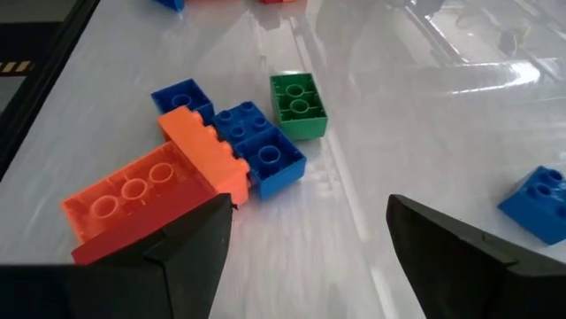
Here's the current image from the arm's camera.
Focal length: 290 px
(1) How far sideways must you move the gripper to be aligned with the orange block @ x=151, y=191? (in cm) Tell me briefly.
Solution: Approximately 8.1 centimeters left.
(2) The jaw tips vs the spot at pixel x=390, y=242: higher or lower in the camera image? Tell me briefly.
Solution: The jaw tips are higher in the camera image.
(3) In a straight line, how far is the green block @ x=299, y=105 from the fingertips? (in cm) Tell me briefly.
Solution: approx 10.5 centimeters
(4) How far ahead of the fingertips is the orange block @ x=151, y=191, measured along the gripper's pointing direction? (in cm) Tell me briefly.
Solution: Approximately 4.2 centimeters.
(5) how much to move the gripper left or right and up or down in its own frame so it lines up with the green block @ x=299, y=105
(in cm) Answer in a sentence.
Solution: Shift 0.1 centimeters right and 2.0 centimeters up.
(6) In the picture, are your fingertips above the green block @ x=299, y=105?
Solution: No.
